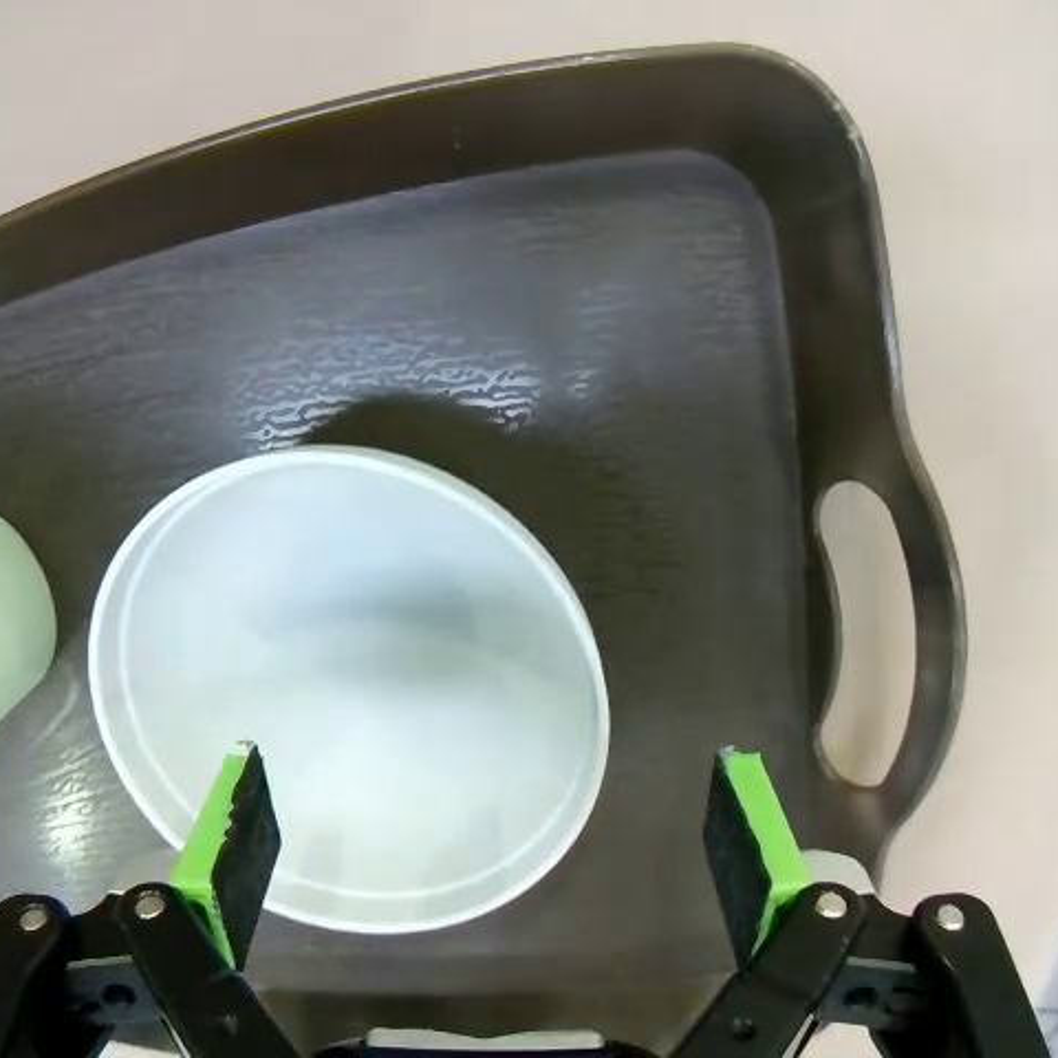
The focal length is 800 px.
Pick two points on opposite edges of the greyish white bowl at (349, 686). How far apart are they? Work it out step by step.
Real size ≈ 11.3 cm
Opposite edges: (126, 538), (578, 833)
Size in pixels = √((578 - 126)² + (833 - 538)²) = 540 px
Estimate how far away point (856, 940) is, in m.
0.086
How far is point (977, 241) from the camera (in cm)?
17.0
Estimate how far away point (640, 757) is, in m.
0.218
